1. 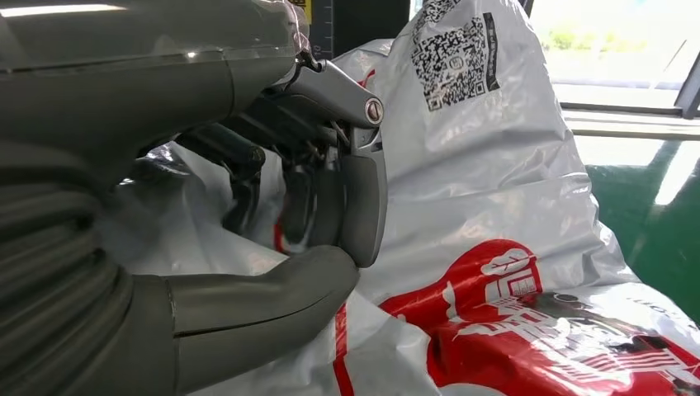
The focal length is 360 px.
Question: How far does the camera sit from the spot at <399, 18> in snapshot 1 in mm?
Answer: 250mm.

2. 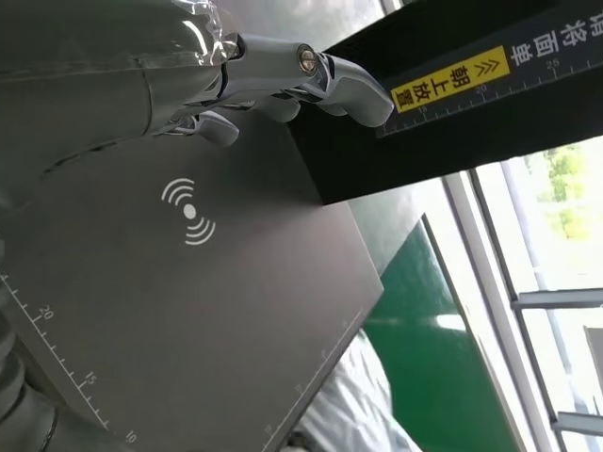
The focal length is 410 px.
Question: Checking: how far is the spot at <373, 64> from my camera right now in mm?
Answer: 377mm.

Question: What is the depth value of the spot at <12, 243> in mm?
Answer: 225mm.

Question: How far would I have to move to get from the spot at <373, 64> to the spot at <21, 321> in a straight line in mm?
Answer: 341mm.

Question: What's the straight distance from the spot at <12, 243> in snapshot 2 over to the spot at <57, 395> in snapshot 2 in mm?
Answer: 92mm.

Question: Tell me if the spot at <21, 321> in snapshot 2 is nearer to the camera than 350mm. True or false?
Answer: True.

